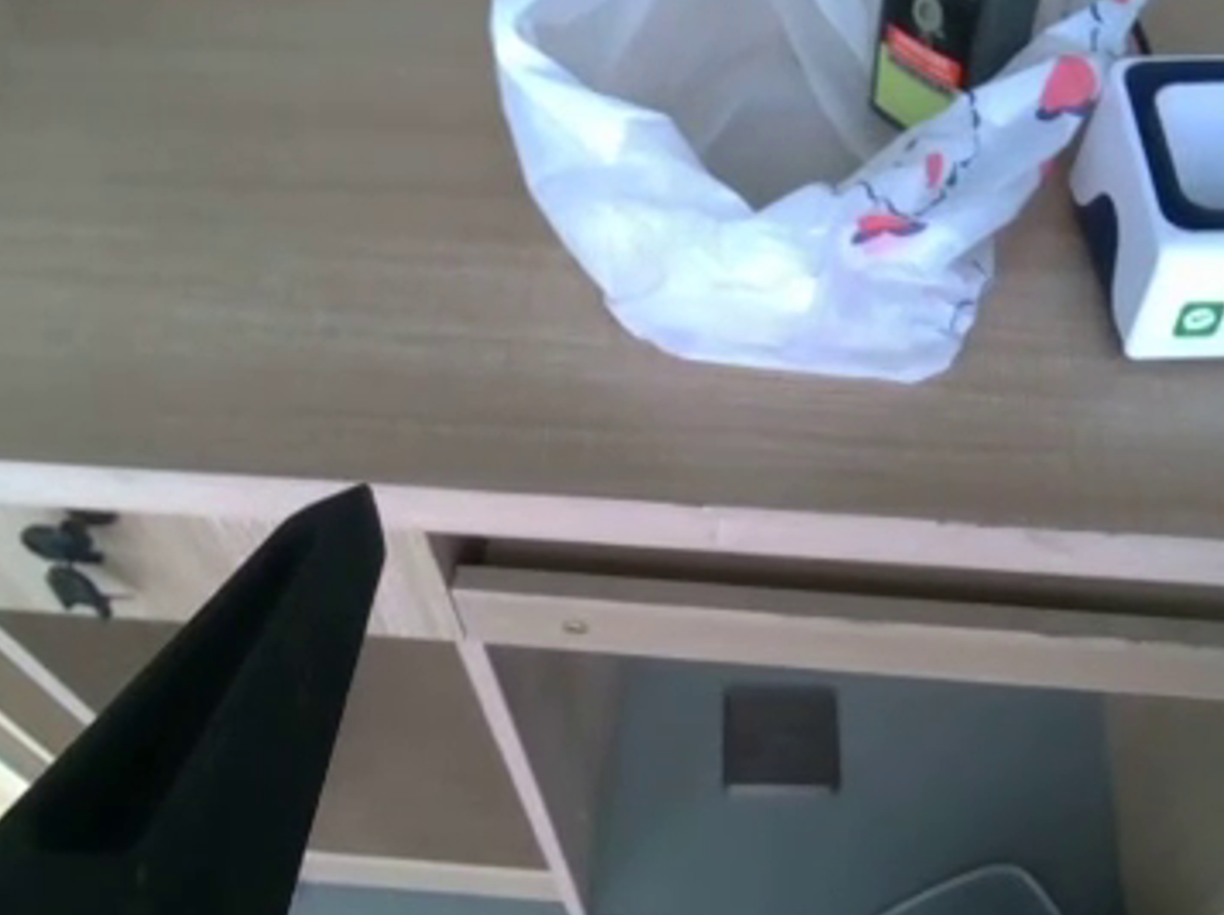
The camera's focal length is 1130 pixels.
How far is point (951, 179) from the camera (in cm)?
42.1
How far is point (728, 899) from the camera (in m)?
1.032
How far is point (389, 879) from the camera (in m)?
0.999
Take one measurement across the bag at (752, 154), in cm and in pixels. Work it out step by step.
Physical size ≈ 21.3 cm
Opposite edges: (519, 154), (1054, 154)
Size in the image = 1054 − 519 = 535 px
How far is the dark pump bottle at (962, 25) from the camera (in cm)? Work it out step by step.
Physical size ≈ 6.3 cm
Opposite edges: (884, 16), (1030, 34)
Size in the image = √((1030 − 884)² + (34 − 16)²) = 147 px
Depth = focal length × physical size ÷ size in the image = 1130 × 6.3 ÷ 147 = 48.4 cm
